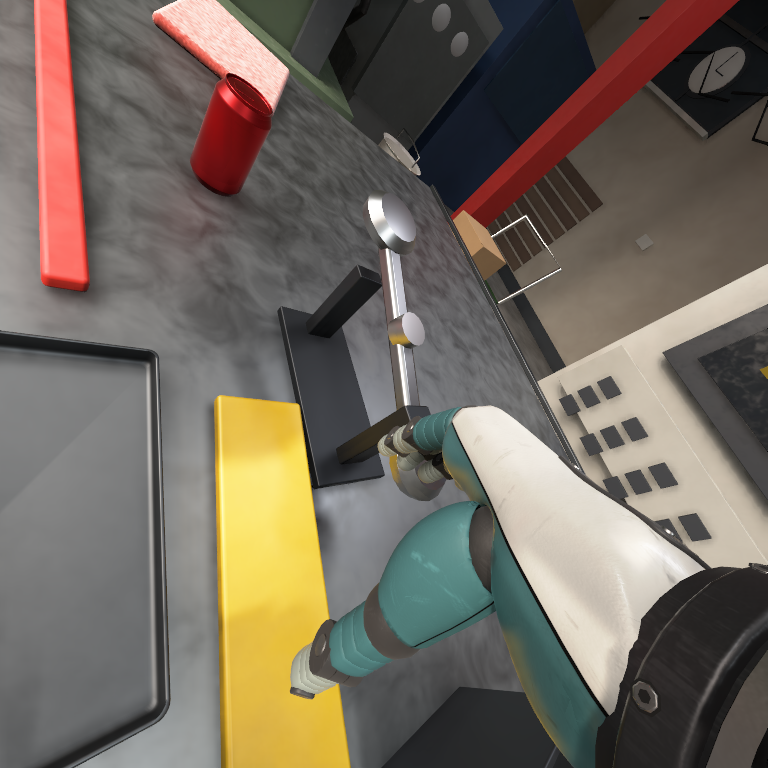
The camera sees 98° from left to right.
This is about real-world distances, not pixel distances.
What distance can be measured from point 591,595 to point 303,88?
4.097ft

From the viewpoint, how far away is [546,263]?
4.83m

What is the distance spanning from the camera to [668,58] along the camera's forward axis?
96.05 inches

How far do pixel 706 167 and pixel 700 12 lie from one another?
206.1 centimetres

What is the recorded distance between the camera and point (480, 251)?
216.0 centimetres

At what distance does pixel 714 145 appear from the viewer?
12.003 feet

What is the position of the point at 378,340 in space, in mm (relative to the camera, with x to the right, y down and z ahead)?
(-9, -75, 576)

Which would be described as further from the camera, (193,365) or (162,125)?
(162,125)

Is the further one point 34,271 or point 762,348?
point 762,348

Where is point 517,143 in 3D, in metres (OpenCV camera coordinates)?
(1.828, -3.293, 4.576)

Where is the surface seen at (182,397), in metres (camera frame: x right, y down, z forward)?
(-0.188, 0.013, 0.312)

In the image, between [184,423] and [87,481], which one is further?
[184,423]

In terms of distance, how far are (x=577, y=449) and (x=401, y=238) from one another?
1680 millimetres

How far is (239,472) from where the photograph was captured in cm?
30.0

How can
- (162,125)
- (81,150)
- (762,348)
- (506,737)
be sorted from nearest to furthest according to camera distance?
(506,737) < (81,150) < (162,125) < (762,348)

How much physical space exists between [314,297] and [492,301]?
78.1cm

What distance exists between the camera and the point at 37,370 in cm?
24.9

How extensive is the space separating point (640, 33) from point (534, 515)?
3.82 metres

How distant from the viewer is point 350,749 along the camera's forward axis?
0.27m

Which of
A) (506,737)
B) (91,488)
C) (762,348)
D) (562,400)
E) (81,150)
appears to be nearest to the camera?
(91,488)

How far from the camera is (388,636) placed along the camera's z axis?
102mm

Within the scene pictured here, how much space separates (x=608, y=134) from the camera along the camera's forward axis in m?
4.39

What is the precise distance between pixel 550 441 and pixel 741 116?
5186mm
